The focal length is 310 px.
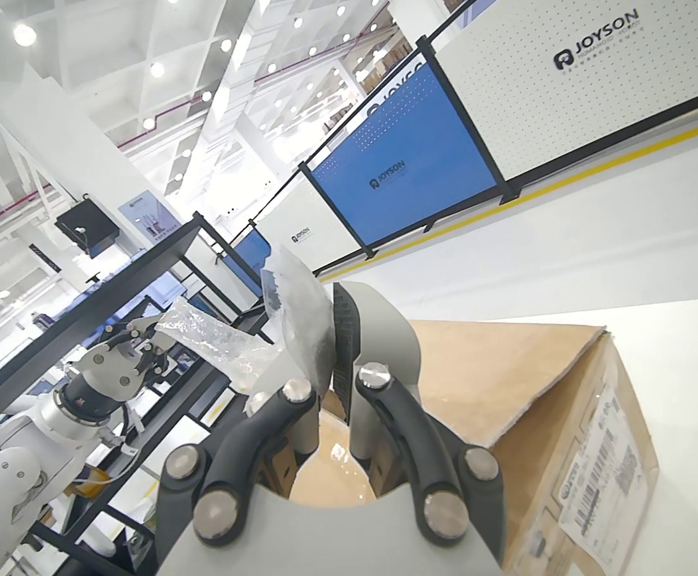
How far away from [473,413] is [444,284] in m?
1.79

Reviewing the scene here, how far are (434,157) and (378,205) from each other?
0.66 metres

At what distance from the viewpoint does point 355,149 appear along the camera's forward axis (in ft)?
8.28

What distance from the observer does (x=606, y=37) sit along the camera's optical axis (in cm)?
143.5

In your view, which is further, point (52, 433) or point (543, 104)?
point (543, 104)

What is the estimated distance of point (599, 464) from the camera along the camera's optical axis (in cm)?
17.2

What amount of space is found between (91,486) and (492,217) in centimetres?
235.6

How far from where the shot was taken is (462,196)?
7.928ft

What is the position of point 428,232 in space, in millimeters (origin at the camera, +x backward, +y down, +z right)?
(-2715, -443, 670)

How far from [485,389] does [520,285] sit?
1448 mm

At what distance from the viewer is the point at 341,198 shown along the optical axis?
2912 mm

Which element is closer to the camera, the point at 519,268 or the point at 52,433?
the point at 52,433

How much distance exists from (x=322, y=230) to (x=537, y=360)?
3141 mm

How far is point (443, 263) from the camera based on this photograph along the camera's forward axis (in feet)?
6.95

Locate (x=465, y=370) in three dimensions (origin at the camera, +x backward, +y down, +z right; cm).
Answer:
(-21.5, 5.9, 7.9)

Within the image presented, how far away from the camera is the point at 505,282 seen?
1.53 meters

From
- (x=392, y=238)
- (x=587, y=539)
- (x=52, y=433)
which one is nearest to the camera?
(x=587, y=539)

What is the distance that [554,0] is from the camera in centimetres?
144.8

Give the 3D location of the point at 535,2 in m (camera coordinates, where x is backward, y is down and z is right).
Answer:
(-1.491, -1.452, 0.951)

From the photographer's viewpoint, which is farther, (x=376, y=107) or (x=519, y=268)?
(x=376, y=107)

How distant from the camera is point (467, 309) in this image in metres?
1.58

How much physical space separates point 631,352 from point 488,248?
5.520 feet

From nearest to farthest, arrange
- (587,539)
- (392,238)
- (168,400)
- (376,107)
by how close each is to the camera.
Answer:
(587,539)
(168,400)
(376,107)
(392,238)
